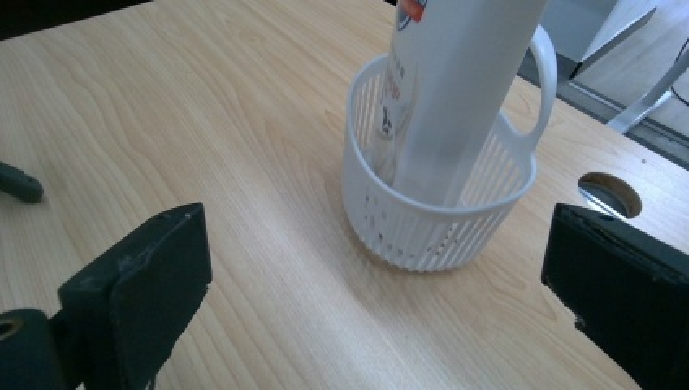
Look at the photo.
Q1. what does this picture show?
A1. a robot gripper's view of a white plastic basket with a white bottle-like container standing in it, on a light wood-grain table.

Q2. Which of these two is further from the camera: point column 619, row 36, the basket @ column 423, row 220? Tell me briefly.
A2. My answer is point column 619, row 36.

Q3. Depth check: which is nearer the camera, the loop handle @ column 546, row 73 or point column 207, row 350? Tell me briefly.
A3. Going with the loop handle @ column 546, row 73.

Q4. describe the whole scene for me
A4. two dark gripper fingers come in from the lower left and right over a light wood-grain table. near the top middle is a white slatted basket with a handle, holding a tall white container with some printing on it. there's a round hole in the tabletop on the right, and a bit of a dark object pokes in at the left edge.

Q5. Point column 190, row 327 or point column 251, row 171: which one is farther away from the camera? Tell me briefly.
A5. That would be point column 251, row 171.

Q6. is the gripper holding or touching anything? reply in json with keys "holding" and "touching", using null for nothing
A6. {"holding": null, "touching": null}

